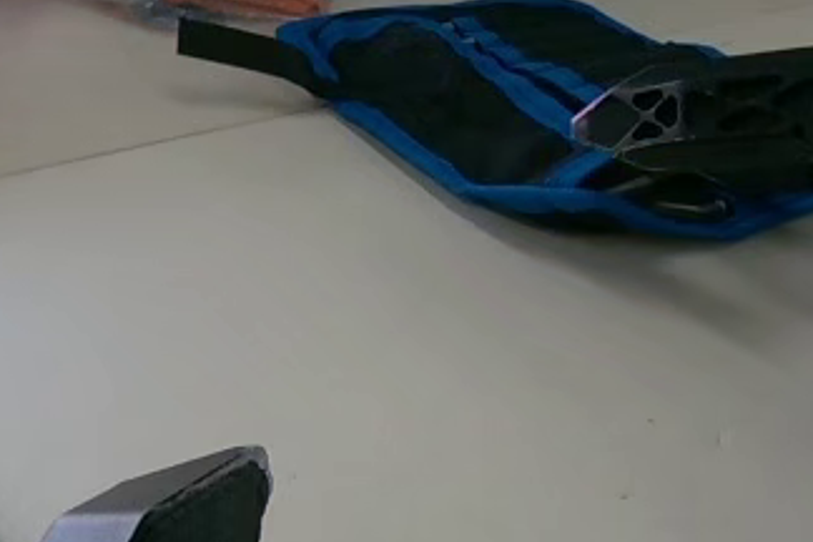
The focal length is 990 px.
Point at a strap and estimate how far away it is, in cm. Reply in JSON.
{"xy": [204, 41], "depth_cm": 37.4}
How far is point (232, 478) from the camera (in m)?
0.092
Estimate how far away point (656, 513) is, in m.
0.213
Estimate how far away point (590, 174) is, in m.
0.305
